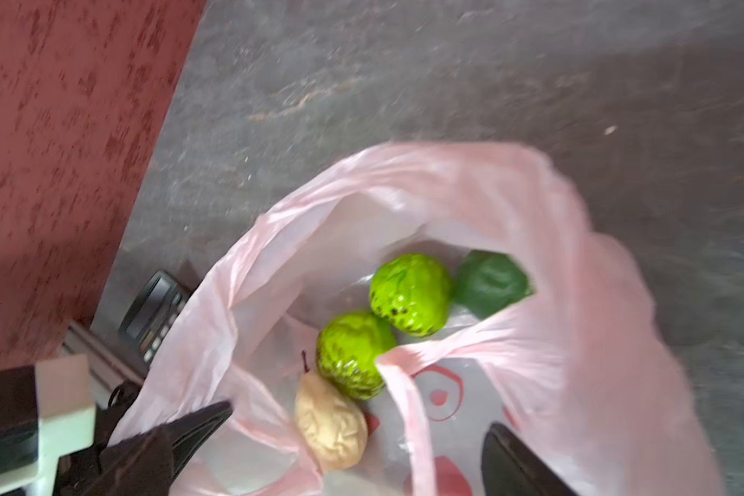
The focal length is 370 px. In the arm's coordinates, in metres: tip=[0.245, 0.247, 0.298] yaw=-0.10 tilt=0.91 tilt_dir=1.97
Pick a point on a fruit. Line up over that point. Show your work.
Fruit: pixel (410, 294)
Spot straight below the gripper: (483, 382)
Offset right in the picture ≈ -0.041 m
Offset up in the picture ≈ 0.069 m
Picture right, in the arm's axes = (cos(yaw), sin(yaw)) = (cos(-0.10), sin(-0.10)) = (0.995, -0.100)
Picture up, in the arm's axes = (-sin(yaw), cos(yaw)) = (0.100, 0.995)
Move = offset right × picture right + offset up × picture up = -0.041 × (0.995, -0.100) + 0.069 × (0.100, 0.995) = (-0.034, 0.073) m
Goal = tip + move = (0.245, 0.247) + (-0.034, 0.073) = (0.211, 0.320) m
Length of the move = √((-0.034)² + 0.073²) = 0.081 m
Lined up to begin with (within 0.02 m)? 0.081 ≥ 0.02, so no
